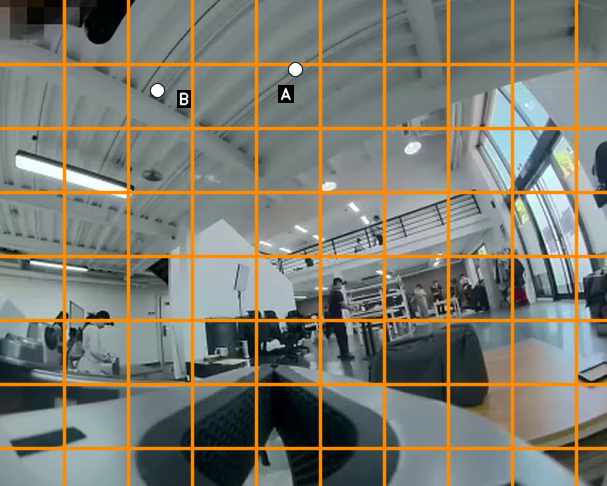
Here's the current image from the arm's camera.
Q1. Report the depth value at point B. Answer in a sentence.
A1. That's 1.35 meters.

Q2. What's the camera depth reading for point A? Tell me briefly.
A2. About 1.52 meters from the camera.

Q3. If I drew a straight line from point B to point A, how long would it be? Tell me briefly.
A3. 1.14 meters

